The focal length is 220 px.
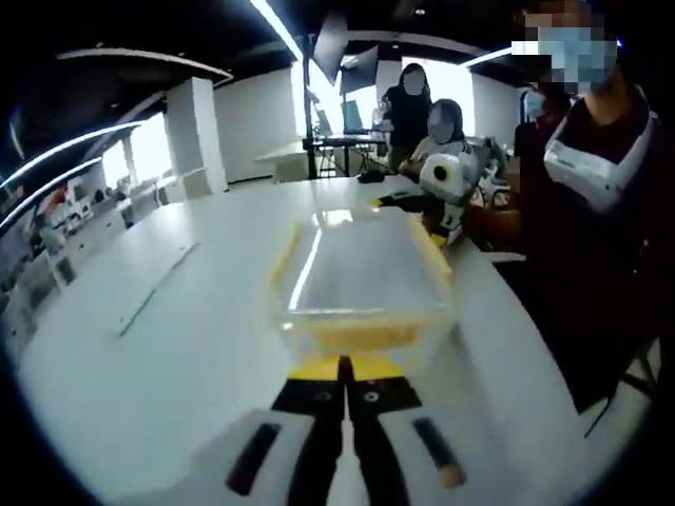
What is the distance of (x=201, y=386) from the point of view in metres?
0.151

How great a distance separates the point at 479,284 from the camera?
0.264 metres

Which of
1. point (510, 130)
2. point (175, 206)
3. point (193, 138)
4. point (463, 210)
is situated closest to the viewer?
point (463, 210)

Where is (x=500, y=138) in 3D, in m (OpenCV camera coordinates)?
(3.894, -2.768, 3.861)

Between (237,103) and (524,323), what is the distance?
5483 millimetres

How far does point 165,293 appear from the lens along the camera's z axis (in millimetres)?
264

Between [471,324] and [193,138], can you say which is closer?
[471,324]

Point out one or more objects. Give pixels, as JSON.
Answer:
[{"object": "clear plastic storage box", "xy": [364, 274]}, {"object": "dark red shirt", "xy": [589, 213]}, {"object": "yellow latch", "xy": [348, 337]}, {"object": "white table", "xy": [157, 348]}]

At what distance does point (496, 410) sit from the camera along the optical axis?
11.9 cm

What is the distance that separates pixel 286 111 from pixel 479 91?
448.8 cm

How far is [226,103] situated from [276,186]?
15.798 ft

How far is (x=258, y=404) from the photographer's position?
14.6cm

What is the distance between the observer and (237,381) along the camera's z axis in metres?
0.164

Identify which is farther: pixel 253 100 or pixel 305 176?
pixel 253 100

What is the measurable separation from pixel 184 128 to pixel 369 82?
3.856 metres

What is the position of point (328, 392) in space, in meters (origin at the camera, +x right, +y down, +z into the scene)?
(-0.005, 0.056, 0.075)

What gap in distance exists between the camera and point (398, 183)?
0.722 meters

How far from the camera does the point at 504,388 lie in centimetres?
13.4
